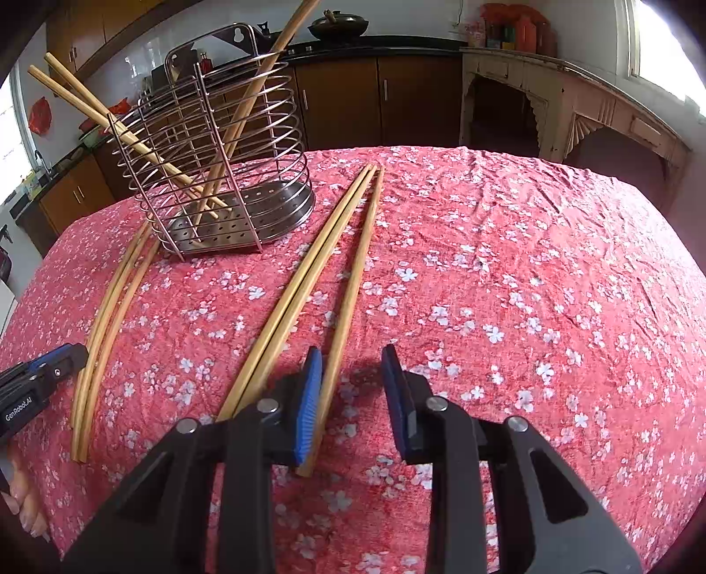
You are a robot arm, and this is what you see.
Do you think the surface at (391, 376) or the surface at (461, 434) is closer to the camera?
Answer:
surface at (461, 434)
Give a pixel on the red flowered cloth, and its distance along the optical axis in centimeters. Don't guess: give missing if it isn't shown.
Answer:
(530, 288), 15 centimetres
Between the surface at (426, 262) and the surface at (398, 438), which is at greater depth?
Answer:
surface at (426, 262)
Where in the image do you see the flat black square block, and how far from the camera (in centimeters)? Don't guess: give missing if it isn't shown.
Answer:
missing
